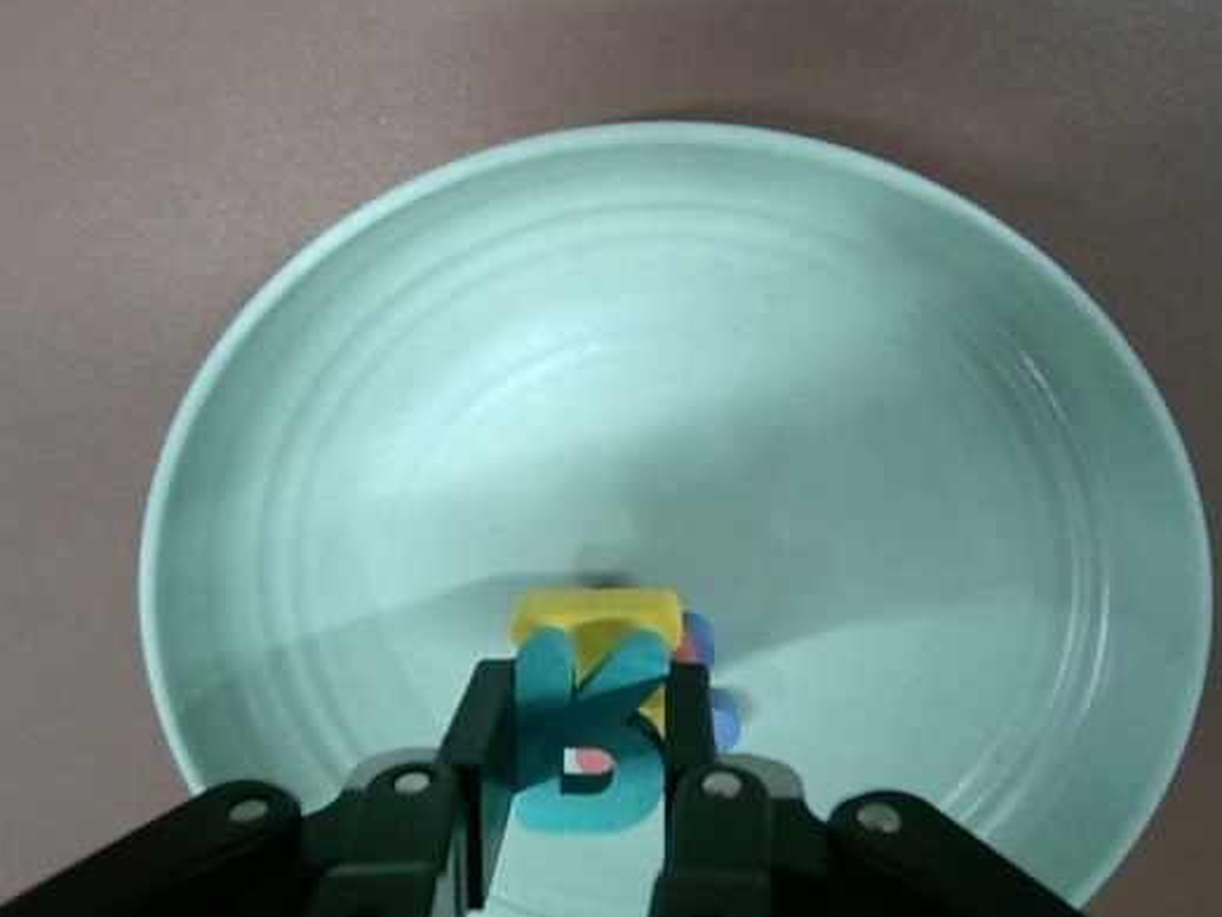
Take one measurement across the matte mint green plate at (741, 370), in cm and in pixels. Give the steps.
Real span ≈ 18.3 cm
Opposite edges: (175, 423), (1206, 550)
Span in pixels = sqrt((1206 - 175)^2 + (550 - 423)^2) = 1039 px
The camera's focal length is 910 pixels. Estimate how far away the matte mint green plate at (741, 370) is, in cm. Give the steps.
Depth = focal length * real span / span in pixels = 910 * 18.3 / 1039 = 16.0 cm
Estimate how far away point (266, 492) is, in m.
0.180
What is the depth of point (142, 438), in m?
0.190
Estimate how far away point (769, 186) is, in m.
0.154
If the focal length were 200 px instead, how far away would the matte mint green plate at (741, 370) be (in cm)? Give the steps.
Depth = focal length * real span / span in pixels = 200 * 18.3 / 1039 = 3.5 cm
